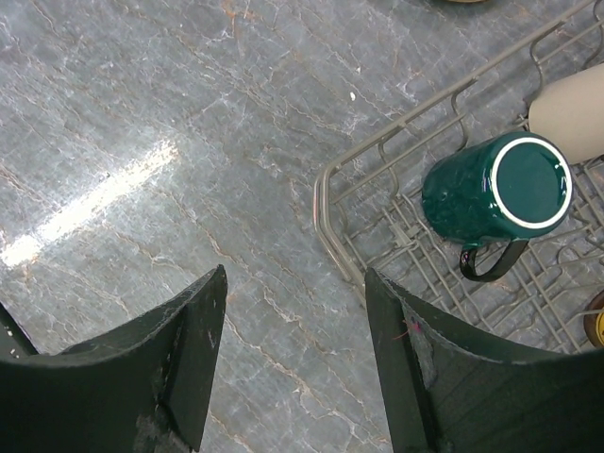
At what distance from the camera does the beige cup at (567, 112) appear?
32.7 centimeters
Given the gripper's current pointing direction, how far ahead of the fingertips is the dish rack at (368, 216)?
15.3 centimeters
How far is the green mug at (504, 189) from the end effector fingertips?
20.0 centimeters
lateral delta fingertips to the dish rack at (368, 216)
right by 6.7 centimeters
